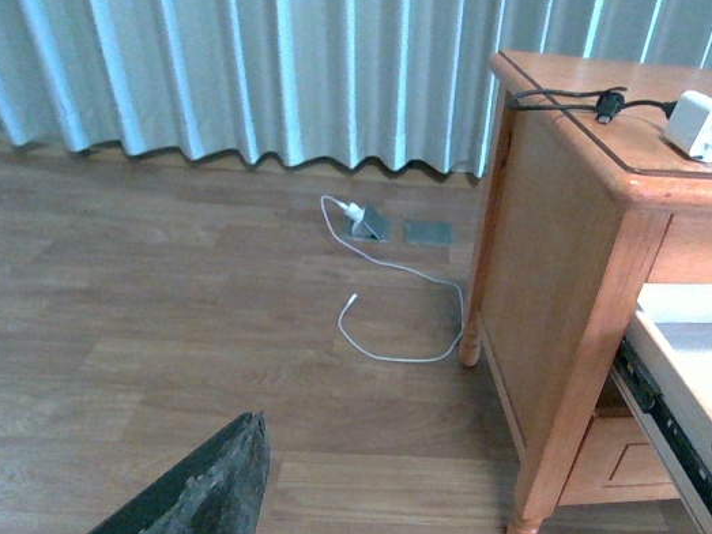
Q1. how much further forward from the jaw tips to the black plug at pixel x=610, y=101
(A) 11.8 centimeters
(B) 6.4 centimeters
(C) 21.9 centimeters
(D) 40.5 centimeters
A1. D

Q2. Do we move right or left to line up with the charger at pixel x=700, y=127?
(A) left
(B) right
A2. B

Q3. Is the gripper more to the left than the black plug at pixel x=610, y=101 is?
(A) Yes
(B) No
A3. A

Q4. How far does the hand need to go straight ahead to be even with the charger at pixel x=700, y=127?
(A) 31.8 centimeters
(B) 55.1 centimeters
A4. A

